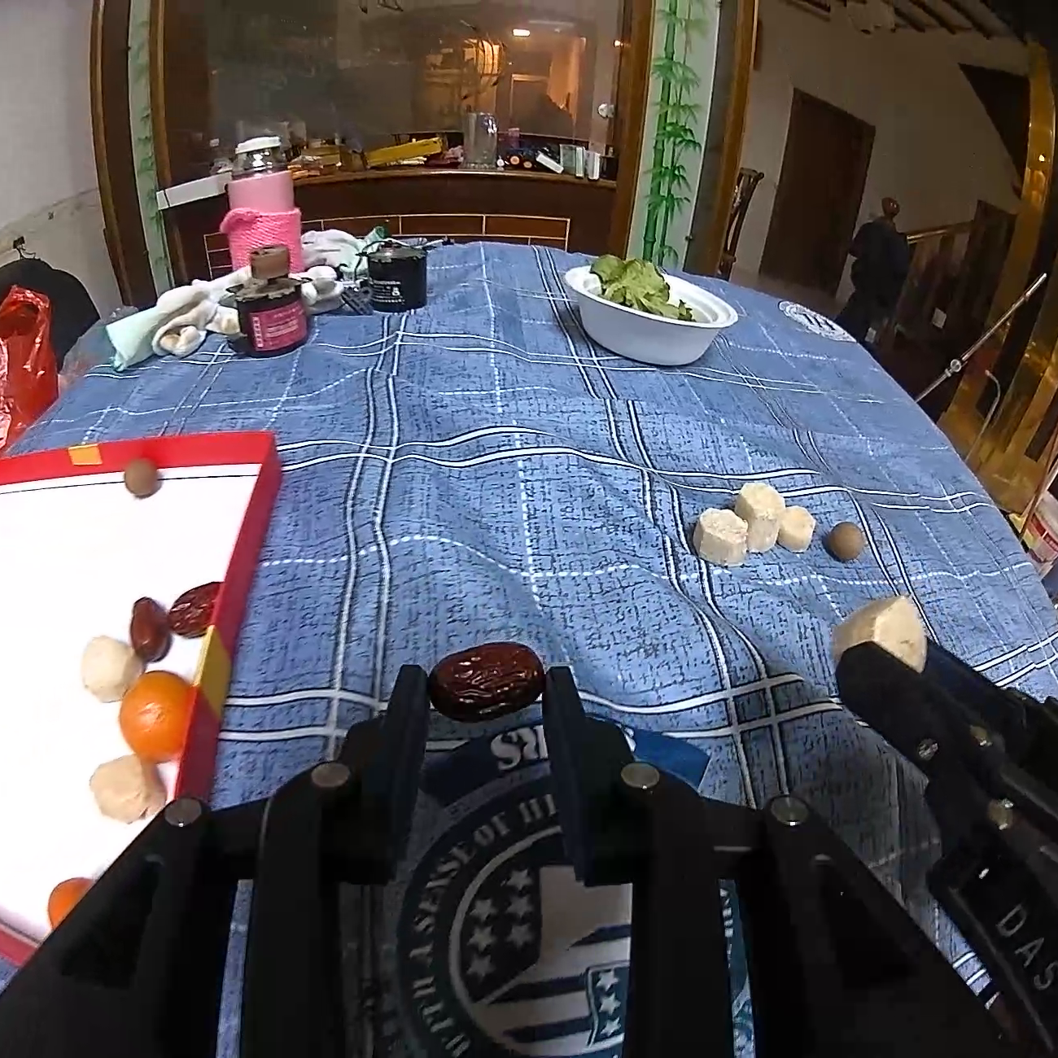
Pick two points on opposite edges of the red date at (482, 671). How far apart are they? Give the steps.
Physical size ~ 1.8 cm
Edges: (475, 646), (497, 717)
Size in the image = sqrt((497 - 475)**2 + (717 - 646)**2) = 74 px
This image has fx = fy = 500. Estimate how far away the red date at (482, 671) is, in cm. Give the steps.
Distance from the camera = focal length * physical size / size in the image = 500 * 1.8 / 74 = 12.2 cm
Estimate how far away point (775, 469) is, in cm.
27.8
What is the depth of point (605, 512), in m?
0.239
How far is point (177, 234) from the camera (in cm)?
100.4
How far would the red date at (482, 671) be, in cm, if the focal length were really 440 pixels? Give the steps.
Distance from the camera = focal length * physical size / size in the image = 440 * 1.8 / 74 = 10.7 cm
